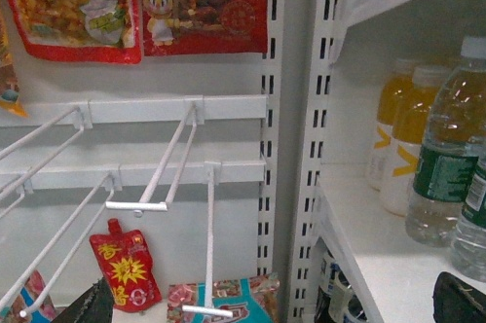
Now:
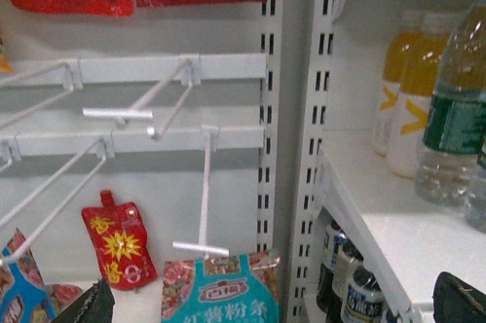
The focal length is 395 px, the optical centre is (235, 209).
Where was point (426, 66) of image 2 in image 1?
[416, 115]
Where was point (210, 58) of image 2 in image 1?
[213, 101]
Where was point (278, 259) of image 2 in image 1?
[277, 282]
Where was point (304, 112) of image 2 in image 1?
[302, 146]
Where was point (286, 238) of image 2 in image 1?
[286, 259]
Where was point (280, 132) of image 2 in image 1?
[280, 162]
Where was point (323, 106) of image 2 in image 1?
[321, 141]
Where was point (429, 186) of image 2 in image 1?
[419, 228]
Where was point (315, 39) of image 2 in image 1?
[312, 80]
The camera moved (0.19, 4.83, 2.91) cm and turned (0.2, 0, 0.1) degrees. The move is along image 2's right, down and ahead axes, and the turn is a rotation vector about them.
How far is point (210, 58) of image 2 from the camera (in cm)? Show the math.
Match in image 1: (213, 101)
Lens distortion: small
Without the rotation = (213, 101) rotated by (-0.2, 0, -0.1) degrees = (213, 103)
Disparity in y = 103 - 58 = 45 px
Pixels from centre = 103 - 209 = -106 px
Depth = (focal length × move down - pixels from centre × move ahead) / disparity = (395 × 4.83 - (-106) × 2.91) / 45 = (1907.85 - (-308.46)) / 45 = 2216.31 / 45 = 49.3 cm
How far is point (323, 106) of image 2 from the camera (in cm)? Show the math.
Match in image 1: (321, 141)
Lens distortion: small
Without the rotation = (321, 141) rotated by (-0.2, 0, -0.1) degrees = (321, 142)
Disparity in y = 142 - 106 = 36 px
Pixels from centre = 142 - 209 = -67 px
Depth = (focal length × move down - pixels from centre × move ahead) / disparity = (395 × 4.83 - (-67) × 2.91) / 36 = (1907.85 - (-194.97)) / 36 = 2102.82 / 36 = 58.4 cm
